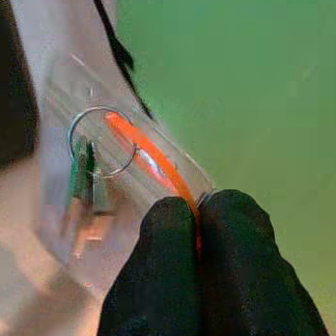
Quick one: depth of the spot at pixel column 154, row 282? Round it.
0.06 m
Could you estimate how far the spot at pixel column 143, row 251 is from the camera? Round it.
0.07 m
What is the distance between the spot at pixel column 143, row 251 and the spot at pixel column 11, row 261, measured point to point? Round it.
0.82 m
